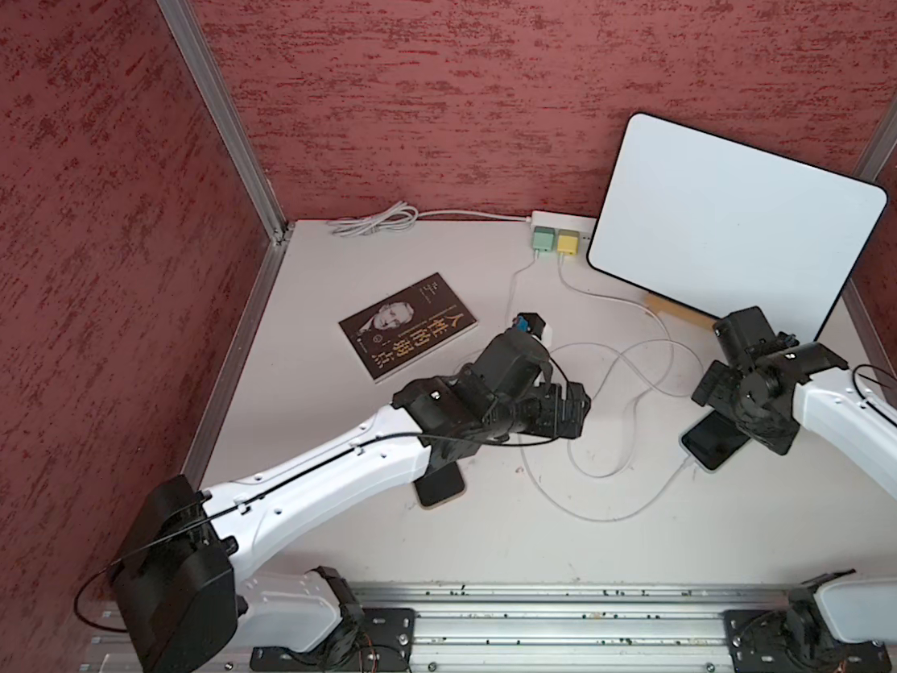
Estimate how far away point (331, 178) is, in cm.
118.0
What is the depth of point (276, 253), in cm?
123.4
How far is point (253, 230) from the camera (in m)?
1.189
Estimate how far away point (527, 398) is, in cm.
68.4
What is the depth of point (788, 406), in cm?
61.0
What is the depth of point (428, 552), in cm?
82.5
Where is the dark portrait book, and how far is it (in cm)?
(390, 331), 104.6 cm
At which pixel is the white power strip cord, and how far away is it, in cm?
(397, 218), 121.9 cm
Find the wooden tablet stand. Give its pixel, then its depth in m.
(670, 309), 1.055 m
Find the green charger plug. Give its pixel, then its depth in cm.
(543, 237), 118.2 cm
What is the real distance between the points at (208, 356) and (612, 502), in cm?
73.1
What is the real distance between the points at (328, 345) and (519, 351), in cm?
57.6
